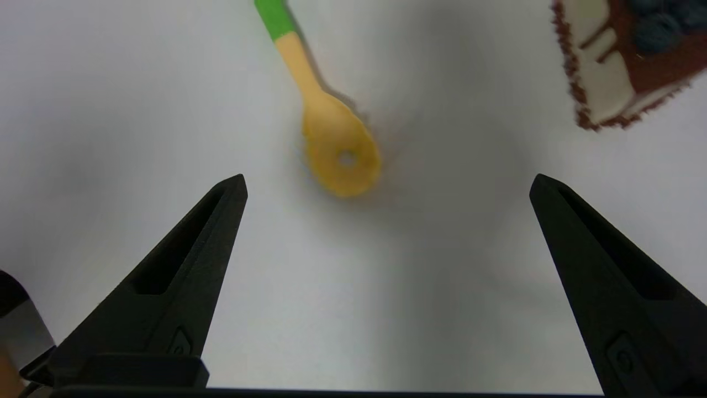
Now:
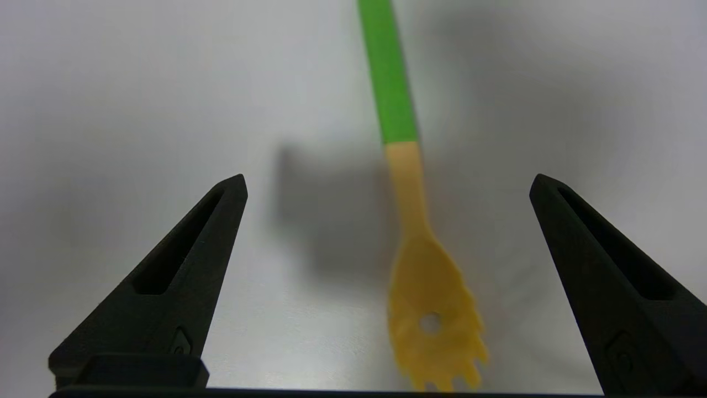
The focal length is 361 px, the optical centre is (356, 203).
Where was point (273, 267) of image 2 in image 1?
[223, 159]
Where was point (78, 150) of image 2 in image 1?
[66, 123]
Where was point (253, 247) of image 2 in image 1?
[205, 150]
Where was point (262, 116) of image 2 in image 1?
[186, 58]
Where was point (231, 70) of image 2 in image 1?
[155, 34]
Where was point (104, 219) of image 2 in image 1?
[97, 163]
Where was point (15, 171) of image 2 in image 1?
[28, 150]
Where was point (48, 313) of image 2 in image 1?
[78, 237]
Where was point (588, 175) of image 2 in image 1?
[439, 23]
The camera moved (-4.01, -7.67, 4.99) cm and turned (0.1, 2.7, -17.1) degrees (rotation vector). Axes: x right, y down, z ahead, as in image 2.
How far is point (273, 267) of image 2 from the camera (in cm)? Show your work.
Match in image 1: (223, 159)
Lens distortion: small
Corrected for the turn = (223, 159) rotated by (-0.1, -2.7, 17.1) degrees = (223, 119)
Disparity in y = 119 - 267 = -148 px
Pixels from centre = 119 - 203 = -84 px
Depth = (focal length * move down - pixels from centre * move ahead) / disparity = (361 * (-7.67) - (-84) * 4.99) / (-148) = (-2768.87 - (-419.16)) / (-148) = -2349.71 / (-148) = 15.9 cm
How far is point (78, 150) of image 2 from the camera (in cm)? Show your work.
Match in image 1: (66, 123)
Lens distortion: small
Corrected for the turn = (66, 123) rotated by (-0.1, -2.7, 17.1) degrees = (76, 33)
Disparity in y = 33 - 150 = -117 px
Pixels from centre = 33 - 203 = -170 px
Depth = (focal length * move down - pixels from centre * move ahead) / disparity = (361 * (-7.67) - (-170) * 4.99) / (-117) = (-2768.87 - (-848.3)) / (-117) = -1920.57 / (-117) = 16.4 cm
